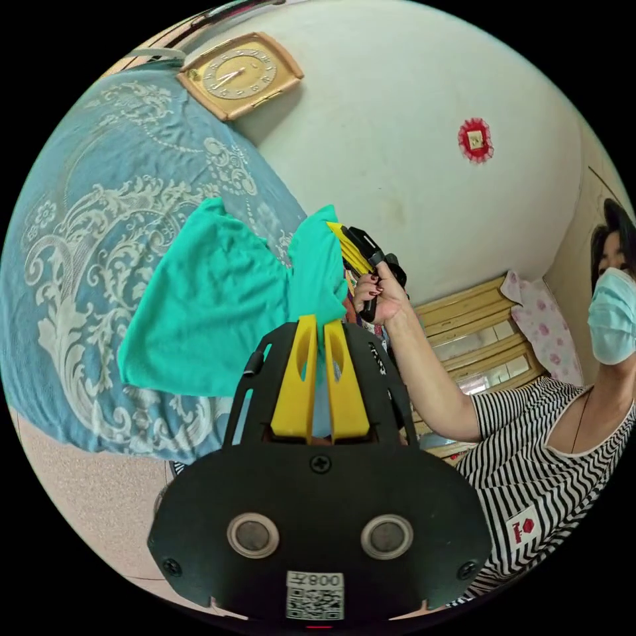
Question: Who's closer to the camera, point (281, 267) or point (228, 238)?
Answer: Point (228, 238) sits closer.

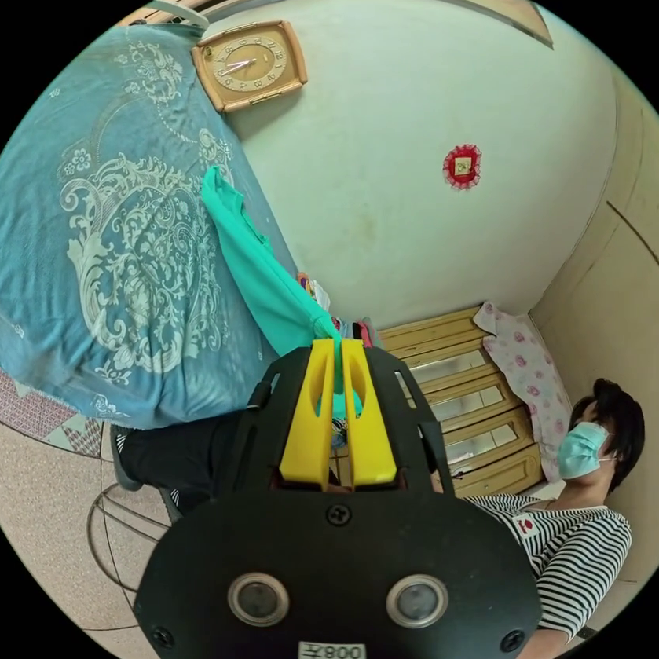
Question: Who's closer to the camera, point (300, 271) or point (184, 388)?
Answer: Point (184, 388) sits closer.

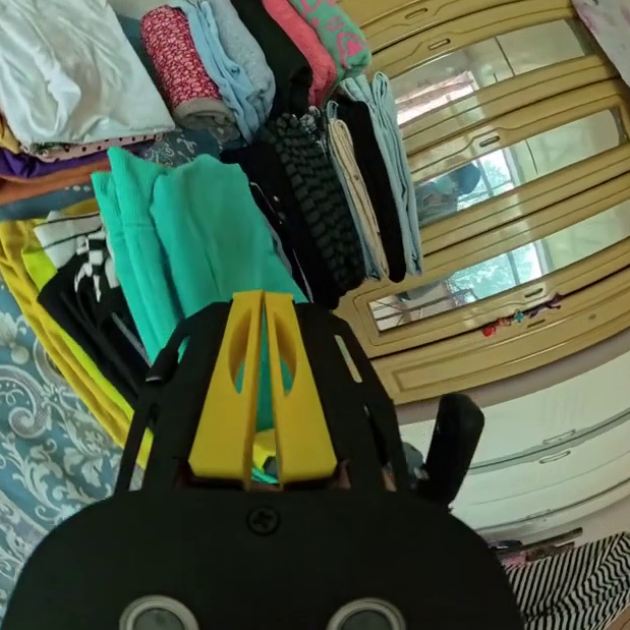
Question: Who's closer to the camera, point (433, 114) or point (439, 320)?
Answer: Point (433, 114) sits closer.

